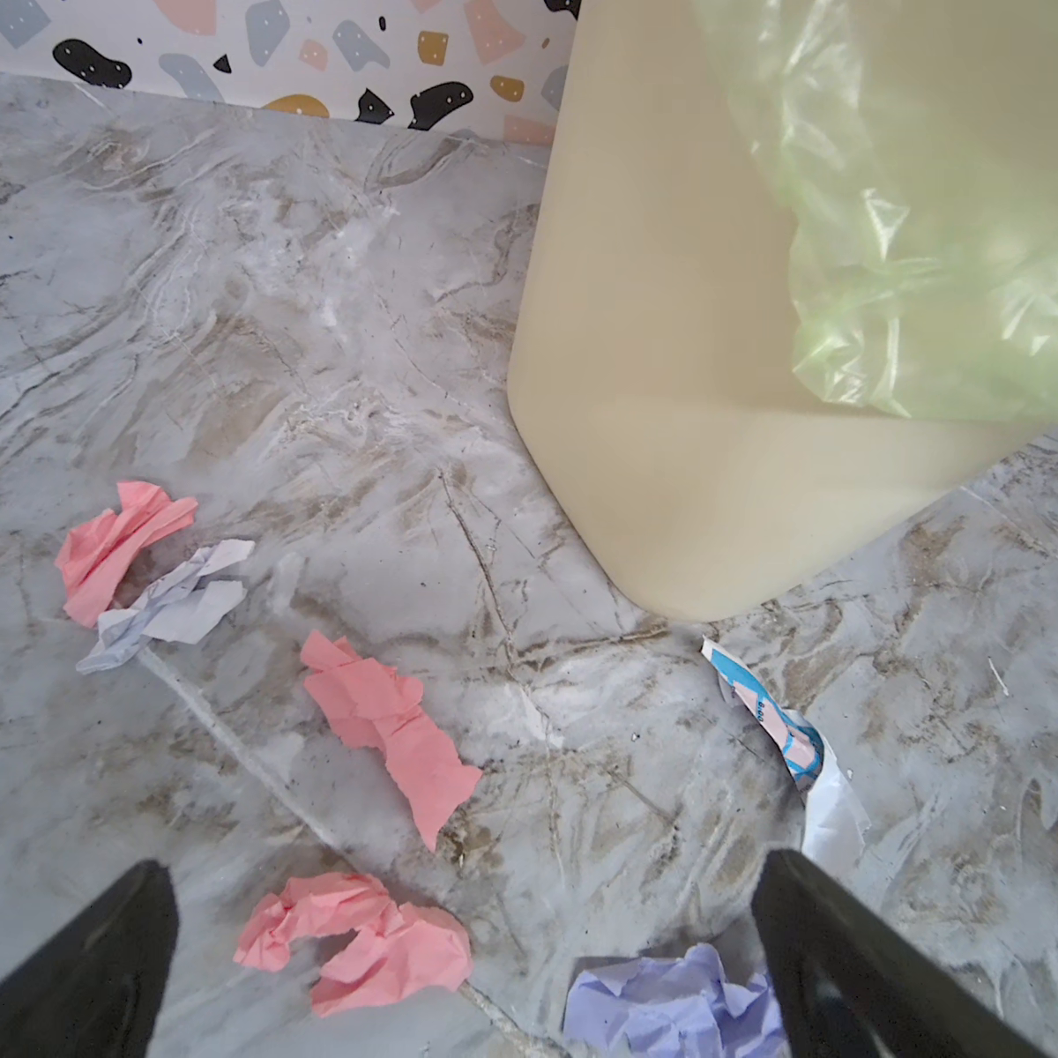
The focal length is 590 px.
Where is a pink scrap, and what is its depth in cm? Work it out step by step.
Position in the image: (371, 699)
Opposite edges: (316, 632), (457, 806)
Size in pixels = √((457 - 316)² + (806 - 632)²) = 224 px
Real size ≈ 8.8 cm
Depth = focal length × real size / size in pixels = 590 × 8.8 / 224 = 23.2 cm
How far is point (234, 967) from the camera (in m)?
0.213
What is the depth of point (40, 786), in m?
0.229
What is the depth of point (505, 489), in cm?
31.6
